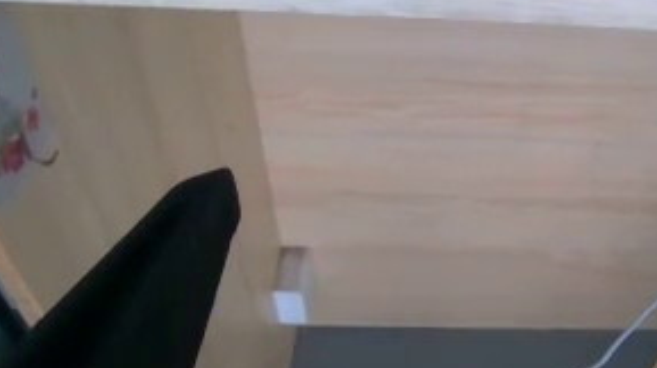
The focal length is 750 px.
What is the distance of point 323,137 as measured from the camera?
95.5 cm

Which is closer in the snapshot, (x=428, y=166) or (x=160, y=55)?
(x=160, y=55)

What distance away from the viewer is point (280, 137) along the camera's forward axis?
962 mm

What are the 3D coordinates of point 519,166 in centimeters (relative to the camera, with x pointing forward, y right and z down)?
(95.7, 24.6, -2.0)

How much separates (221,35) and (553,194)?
18.84 inches

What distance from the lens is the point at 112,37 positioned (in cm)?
53.6

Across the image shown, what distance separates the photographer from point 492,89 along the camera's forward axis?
87.5 cm

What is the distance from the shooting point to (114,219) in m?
0.550

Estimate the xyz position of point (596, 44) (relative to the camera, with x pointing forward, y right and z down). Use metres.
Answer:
(0.823, 0.301, -0.158)

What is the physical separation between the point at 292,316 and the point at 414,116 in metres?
0.366

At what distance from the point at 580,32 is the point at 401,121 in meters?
0.239

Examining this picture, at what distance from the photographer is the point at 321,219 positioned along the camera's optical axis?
1065mm

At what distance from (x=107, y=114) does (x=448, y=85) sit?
1.481 ft

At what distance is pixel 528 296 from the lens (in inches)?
45.41

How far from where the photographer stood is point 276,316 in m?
1.080

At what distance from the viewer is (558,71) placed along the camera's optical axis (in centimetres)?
84.5

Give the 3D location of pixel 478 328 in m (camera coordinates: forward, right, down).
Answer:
(1.210, 0.245, 0.240)

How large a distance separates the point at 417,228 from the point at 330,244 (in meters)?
0.129

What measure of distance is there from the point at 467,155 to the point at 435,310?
1.127 ft
